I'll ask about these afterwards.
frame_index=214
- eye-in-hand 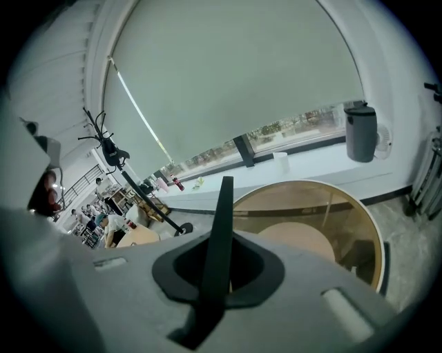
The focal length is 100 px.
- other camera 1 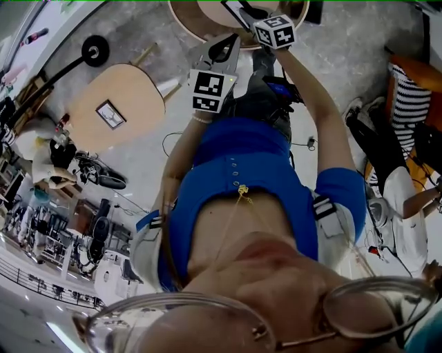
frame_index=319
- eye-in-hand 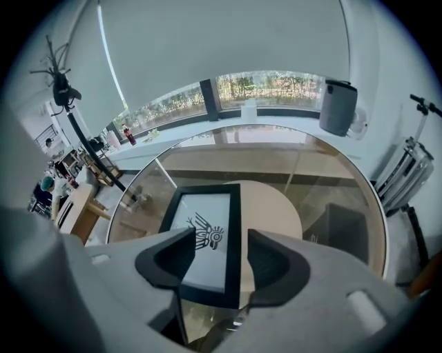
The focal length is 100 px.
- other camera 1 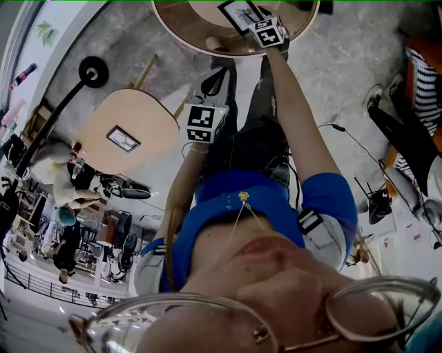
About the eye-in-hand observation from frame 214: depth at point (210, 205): 1.1 m
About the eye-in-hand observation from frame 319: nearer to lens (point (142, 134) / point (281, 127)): Point (281, 127)
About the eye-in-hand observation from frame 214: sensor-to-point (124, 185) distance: 2.7 m
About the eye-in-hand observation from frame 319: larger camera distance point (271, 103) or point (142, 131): Point (142, 131)
